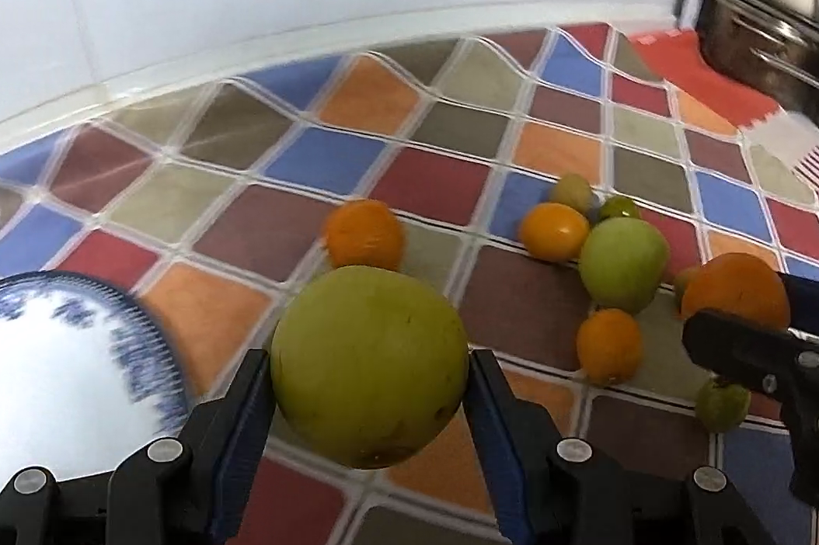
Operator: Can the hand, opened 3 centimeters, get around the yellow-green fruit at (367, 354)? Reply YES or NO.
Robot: NO.
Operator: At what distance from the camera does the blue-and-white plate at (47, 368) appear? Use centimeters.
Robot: 19.4 centimeters from the camera.
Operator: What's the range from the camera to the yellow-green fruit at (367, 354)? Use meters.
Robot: Looks like 0.098 meters.
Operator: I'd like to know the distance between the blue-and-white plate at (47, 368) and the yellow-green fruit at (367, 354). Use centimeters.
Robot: Just about 19.2 centimeters.
